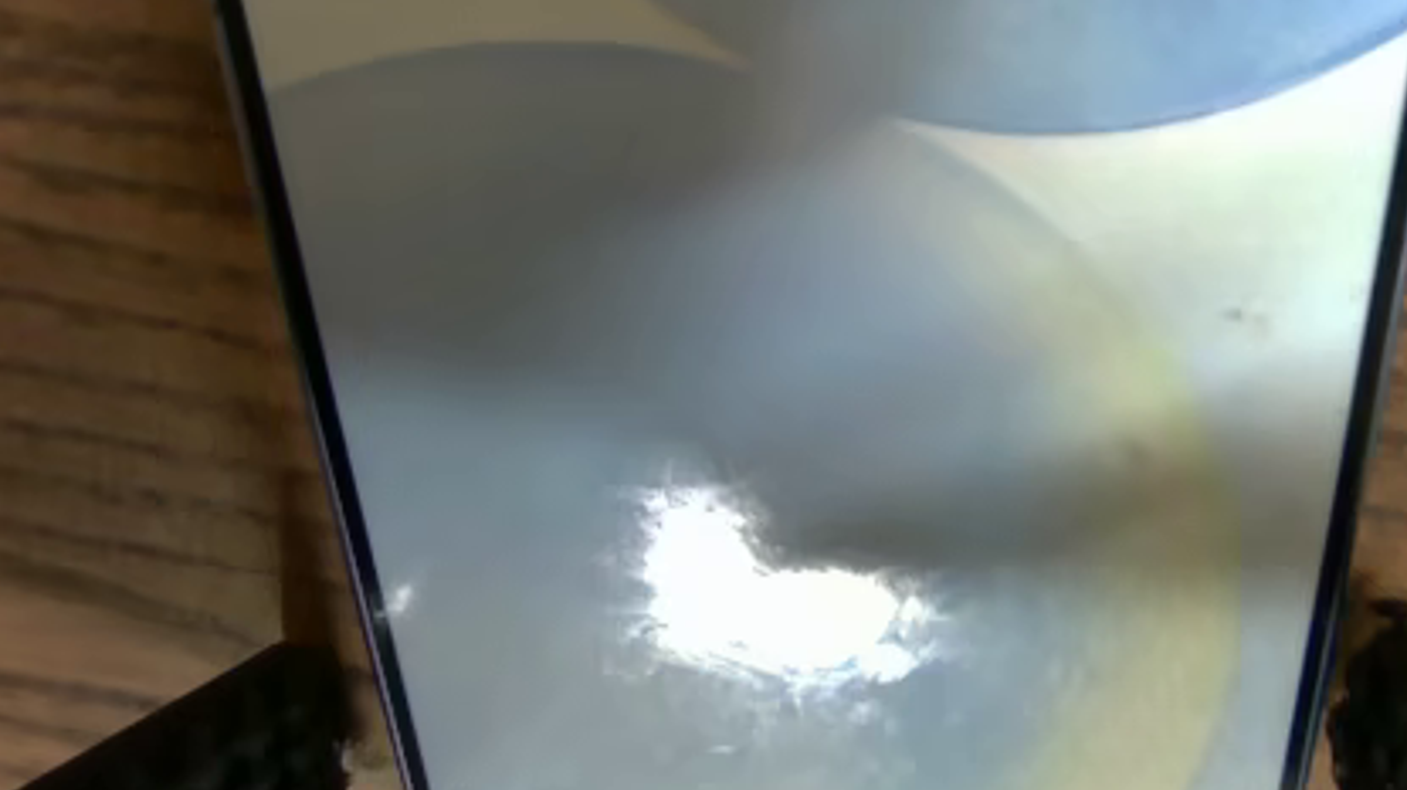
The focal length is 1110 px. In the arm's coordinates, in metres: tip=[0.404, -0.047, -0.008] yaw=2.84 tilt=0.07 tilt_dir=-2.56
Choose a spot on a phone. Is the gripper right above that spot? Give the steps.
Phone: at (842, 751)
Going straight down, the gripper lands at: (799, 700)
Error right in the image ≈ 0.003 m
Error up in the image ≈ -0.004 m
Image right, in the arm's axes = (cos(yaw), sin(yaw)) = (cos(2.84), sin(2.84)) = (-0.955, 0.297)
Image up, in the arm's axes = (-sin(yaw), cos(yaw)) = (-0.297, -0.955)
Move = error right × image right + error up × image up = 0.003 × (-0.955, 0.297) + (-0.004) × (-0.297, -0.955) = (-0.002, 0.005) m
New position = tip + move = (0.404, -0.047) + (-0.002, 0.005) = (0.402, -0.042) m
Distance to move = √((-0.002)² + 0.005²) = 0.005 m
Lined up (within 0.02 m)? 0.005 < 0.02, so yes
